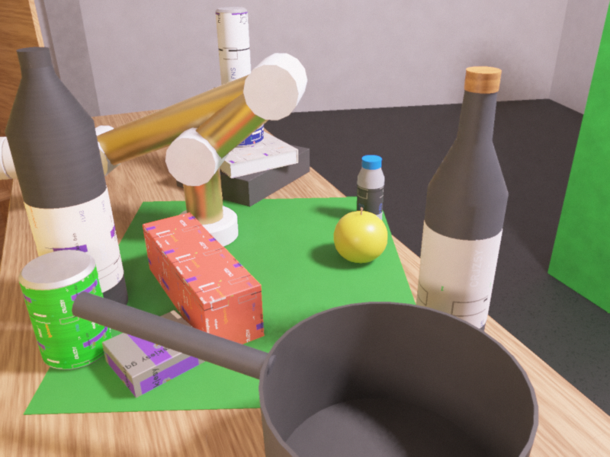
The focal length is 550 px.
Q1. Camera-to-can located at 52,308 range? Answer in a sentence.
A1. The can located at 52,308 sits about 54.4 cm away.

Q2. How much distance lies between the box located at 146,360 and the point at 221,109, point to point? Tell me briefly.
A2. Straight line: 35.0 cm.

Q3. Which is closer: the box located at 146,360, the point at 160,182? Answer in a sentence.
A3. The box located at 146,360 is nearer.

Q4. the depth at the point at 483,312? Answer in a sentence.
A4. The depth is 57.0 cm.

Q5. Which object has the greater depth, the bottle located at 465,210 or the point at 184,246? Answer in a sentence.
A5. The point at 184,246 is the farther one.

